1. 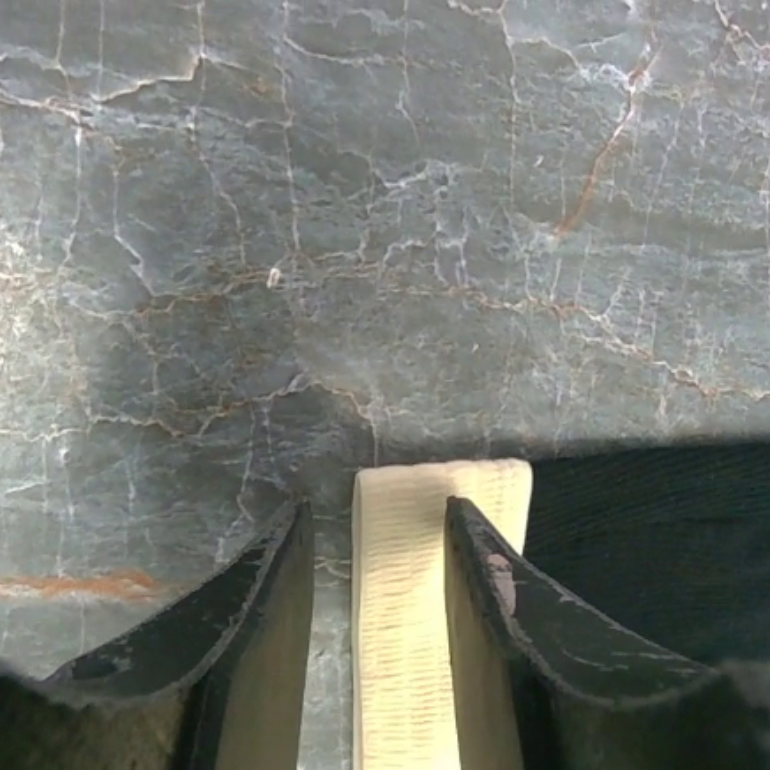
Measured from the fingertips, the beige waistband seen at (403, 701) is 44 mm away.
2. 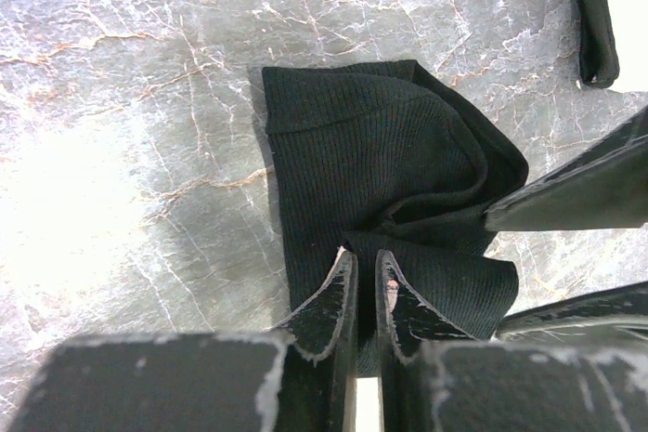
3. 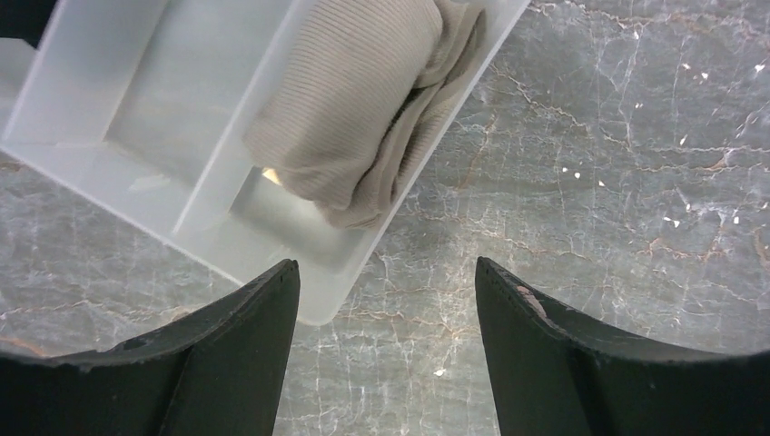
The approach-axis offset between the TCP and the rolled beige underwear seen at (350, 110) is 43 mm.
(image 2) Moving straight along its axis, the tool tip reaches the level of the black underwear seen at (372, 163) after 34 mm.
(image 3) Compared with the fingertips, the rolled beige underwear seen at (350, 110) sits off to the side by 13 mm left.
